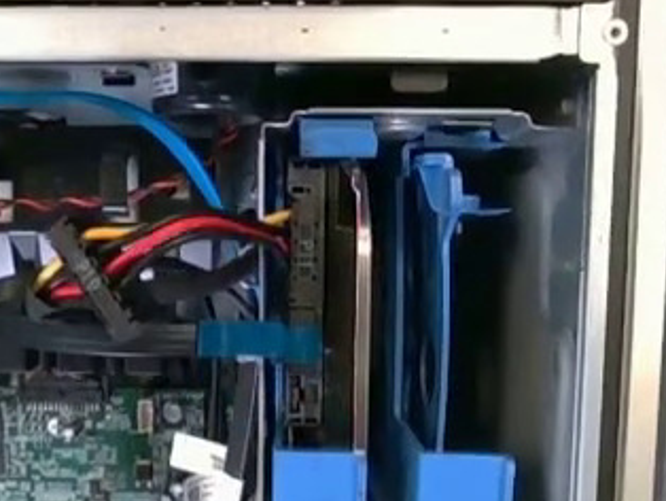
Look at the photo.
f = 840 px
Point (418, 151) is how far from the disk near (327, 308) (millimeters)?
Approximately 49 millimeters.
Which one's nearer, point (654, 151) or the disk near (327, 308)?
The disk near (327, 308) is closer to the camera.
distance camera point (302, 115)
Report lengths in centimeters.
Point (302, 115) sits about 18.8 centimeters away.
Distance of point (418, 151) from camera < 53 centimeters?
yes
